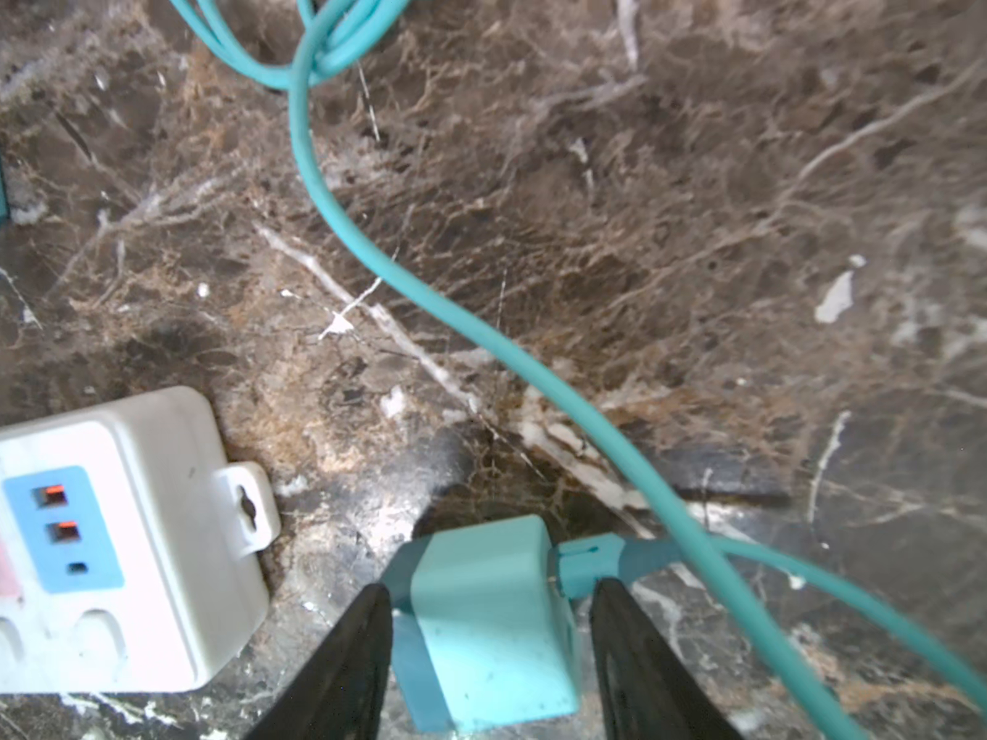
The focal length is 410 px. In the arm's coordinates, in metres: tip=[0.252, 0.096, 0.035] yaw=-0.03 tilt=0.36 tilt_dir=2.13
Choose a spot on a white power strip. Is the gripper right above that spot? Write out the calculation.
White power strip: at (84, 525)
Spot straight below the gripper: (494, 604)
Error right in the image ≈ -0.111 m
Error up in the image ≈ 0.008 m
Image right, in the arm's axes = (cos(yaw), sin(yaw)) = (cos(-0.03), sin(-0.03)) = (1.000, -0.030)
Image up, in the arm's axes = (-sin(yaw), cos(yaw)) = (0.030, 1.000)
Move = error right × image right + error up × image up = -0.111 × (1.000, -0.030) + 0.008 × (0.030, 1.000) = (-0.111, 0.011) m
New position = tip + move = (0.252, 0.096) + (-0.111, 0.011) = (0.141, 0.107) m
Length of the move = √((-0.111)² + 0.011²) = 0.112 m
Lined up (within 0.02 m)? 0.112 ≥ 0.02, so no
